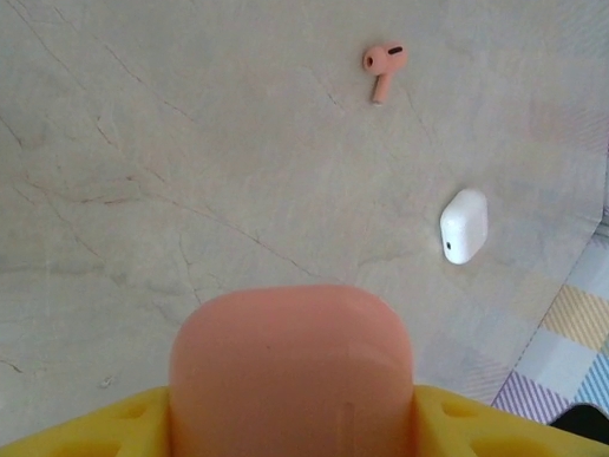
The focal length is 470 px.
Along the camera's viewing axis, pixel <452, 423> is 7.3 centimeters out.
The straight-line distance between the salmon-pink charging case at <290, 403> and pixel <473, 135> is 32.1 centimeters.
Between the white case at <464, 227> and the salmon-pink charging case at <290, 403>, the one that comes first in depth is the salmon-pink charging case.
